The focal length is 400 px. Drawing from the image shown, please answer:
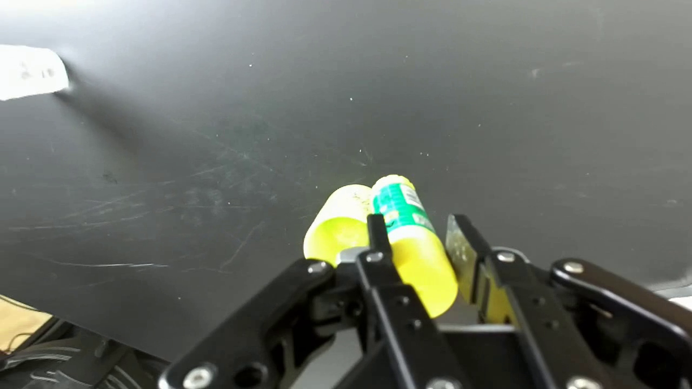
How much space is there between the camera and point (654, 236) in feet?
1.48

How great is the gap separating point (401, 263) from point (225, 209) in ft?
1.33

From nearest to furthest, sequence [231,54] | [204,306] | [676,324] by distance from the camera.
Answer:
[676,324] → [231,54] → [204,306]

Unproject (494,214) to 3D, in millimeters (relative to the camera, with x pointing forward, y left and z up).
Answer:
(470, -173, -22)

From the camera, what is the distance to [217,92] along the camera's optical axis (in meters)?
0.47

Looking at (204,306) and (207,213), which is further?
(204,306)

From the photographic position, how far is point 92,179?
0.54 metres

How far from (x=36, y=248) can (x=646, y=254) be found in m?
0.83

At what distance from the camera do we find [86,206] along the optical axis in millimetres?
554

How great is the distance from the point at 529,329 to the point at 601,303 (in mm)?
36

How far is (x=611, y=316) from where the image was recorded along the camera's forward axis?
108 mm

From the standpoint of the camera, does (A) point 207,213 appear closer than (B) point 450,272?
No

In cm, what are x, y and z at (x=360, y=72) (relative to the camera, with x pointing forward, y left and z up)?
(43.8, -1.3, 13.7)

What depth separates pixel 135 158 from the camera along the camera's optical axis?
517 millimetres

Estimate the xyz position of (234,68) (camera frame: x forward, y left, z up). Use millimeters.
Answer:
(458, 131, 147)

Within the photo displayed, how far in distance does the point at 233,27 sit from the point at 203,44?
0.04 m

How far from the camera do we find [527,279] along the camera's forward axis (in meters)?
0.11

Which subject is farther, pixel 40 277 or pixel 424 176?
pixel 40 277

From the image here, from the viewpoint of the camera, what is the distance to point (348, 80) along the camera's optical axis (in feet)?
1.45

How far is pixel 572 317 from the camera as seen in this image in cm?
11.7

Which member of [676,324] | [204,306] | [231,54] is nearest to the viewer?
[676,324]

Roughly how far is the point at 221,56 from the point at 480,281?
419 millimetres

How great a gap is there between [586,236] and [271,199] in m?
0.38
